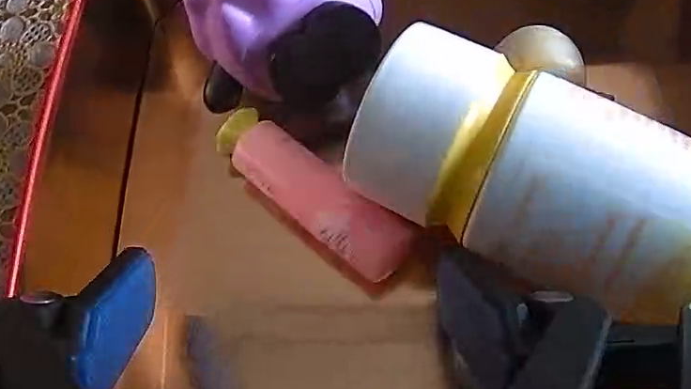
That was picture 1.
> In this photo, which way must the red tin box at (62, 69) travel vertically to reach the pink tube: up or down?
Down
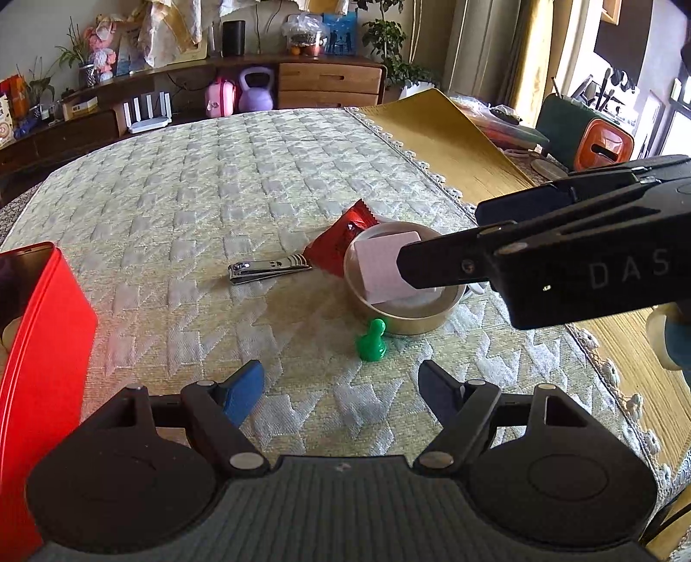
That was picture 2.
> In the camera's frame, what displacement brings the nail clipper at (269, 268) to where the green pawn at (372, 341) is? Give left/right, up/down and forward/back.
2.5 in to the right, 1.6 in down, 1.6 in back
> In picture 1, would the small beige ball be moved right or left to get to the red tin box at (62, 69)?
Left
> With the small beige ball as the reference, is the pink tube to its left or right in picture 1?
Left
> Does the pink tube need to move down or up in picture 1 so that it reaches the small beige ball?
Up
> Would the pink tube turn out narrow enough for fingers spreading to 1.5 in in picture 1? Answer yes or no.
Yes
